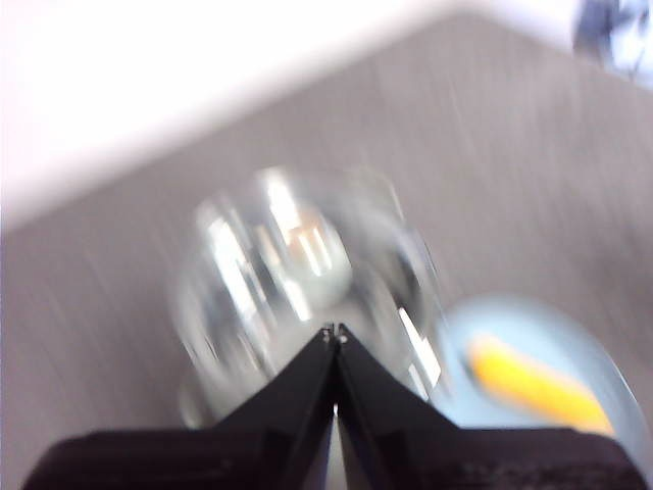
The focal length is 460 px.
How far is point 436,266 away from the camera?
606 millimetres

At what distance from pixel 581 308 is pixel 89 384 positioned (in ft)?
1.868

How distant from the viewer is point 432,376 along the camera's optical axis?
1.347 ft

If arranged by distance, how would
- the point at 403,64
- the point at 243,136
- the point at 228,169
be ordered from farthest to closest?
the point at 403,64 > the point at 243,136 > the point at 228,169

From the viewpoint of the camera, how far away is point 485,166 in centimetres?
73.2

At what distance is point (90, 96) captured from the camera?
688 mm

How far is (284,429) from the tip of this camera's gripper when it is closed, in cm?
5.8

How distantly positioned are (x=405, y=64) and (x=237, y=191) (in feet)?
1.489

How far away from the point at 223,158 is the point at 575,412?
1.983 feet

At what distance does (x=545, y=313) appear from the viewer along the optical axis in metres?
0.548

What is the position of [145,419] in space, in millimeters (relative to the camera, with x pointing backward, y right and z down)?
(-484, -196, 180)

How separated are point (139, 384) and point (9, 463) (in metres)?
0.138

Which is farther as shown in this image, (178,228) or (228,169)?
(228,169)

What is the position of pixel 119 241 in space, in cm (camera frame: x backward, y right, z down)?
(-65.8, -30.3, -0.6)

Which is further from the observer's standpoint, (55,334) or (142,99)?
(142,99)

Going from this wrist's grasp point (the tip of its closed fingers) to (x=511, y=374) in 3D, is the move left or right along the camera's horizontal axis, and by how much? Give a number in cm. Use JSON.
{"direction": "right", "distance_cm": 18.2}

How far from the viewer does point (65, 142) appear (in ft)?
2.315

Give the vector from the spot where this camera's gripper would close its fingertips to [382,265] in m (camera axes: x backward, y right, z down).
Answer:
(-0.363, 0.051, -0.005)

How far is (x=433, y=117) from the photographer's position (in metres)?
0.817

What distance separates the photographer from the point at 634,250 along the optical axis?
609 millimetres

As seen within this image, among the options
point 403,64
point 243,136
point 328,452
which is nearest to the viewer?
point 328,452

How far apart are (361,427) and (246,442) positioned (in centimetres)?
3.3

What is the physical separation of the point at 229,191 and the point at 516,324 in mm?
449

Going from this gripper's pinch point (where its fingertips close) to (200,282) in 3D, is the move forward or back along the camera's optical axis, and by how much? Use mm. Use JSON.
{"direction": "forward", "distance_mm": 302}

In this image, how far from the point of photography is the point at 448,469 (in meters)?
0.052

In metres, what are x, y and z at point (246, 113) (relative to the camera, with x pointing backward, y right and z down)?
(-0.840, -0.159, -0.239)

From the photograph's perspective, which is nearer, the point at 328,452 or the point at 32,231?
the point at 328,452
